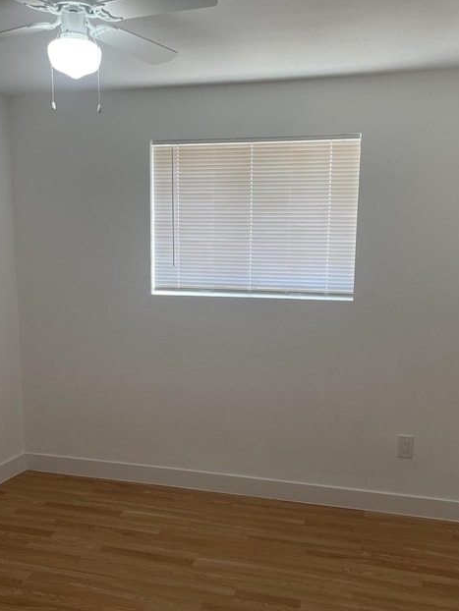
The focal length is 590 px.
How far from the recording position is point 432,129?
3.23 meters

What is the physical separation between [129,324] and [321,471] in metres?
1.53

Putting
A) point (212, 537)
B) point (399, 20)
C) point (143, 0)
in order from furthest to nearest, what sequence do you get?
point (212, 537) → point (399, 20) → point (143, 0)

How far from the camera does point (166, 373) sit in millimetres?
3811

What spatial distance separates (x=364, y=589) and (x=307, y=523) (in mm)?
697

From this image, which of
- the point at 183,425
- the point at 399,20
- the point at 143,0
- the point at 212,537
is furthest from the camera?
the point at 183,425

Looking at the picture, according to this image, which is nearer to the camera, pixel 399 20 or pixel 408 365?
pixel 399 20

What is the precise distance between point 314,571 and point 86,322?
2.12m

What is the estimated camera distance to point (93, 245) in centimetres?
386

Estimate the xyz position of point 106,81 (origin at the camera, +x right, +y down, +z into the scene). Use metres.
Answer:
(-0.71, -1.29, 3.46)

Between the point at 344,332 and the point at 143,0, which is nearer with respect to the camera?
the point at 143,0

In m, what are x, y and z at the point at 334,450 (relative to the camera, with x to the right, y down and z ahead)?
(0.63, 0.88, 3.54)

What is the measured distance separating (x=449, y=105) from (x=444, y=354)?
1.34 metres

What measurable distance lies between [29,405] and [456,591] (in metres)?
2.89

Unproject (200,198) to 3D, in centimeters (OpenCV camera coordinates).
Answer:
(-18, -66, 372)

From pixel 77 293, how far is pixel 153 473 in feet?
4.27

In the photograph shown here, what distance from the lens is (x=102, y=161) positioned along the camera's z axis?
3.80 meters

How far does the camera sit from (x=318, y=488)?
3572 mm

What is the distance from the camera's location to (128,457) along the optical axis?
394 cm

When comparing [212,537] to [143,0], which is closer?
[143,0]

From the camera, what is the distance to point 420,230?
3.30m

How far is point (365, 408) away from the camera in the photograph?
3.47m

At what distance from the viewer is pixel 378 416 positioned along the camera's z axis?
3.45 m
